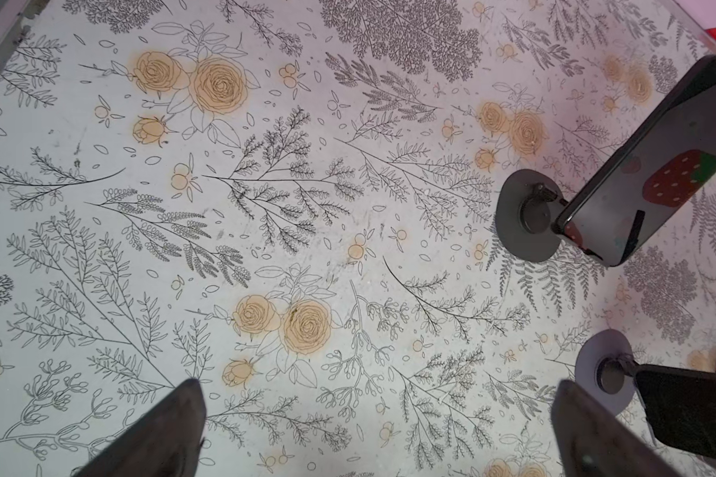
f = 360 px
### Which one, up or down in the camera frame, makes the tool point straight at the dark phone at <714, 110>?
[A] up
[B] down
A

### Tell me the along-axis distance from the gripper's tips to the round-based stand at <530, 205>.
[A] 0.823 m
[B] 0.432 m
[C] 0.119 m
[D] 0.227 m
D

### Estimate how much forward motion is left before the fingertips come level with the dark phone at <714, 110>.
[A] 0.107 m
[B] 0.067 m
[C] 0.171 m
C

### how much do we shift the wrist sideways to center the fingers on the round-based stand at <530, 205>
[A] 0.138 m left
[B] 0.138 m right
B

### what's the side-to-side gap from the fingers to the dark phone at <714, 110>
[A] 0.221 m right
[B] 0.221 m left
A

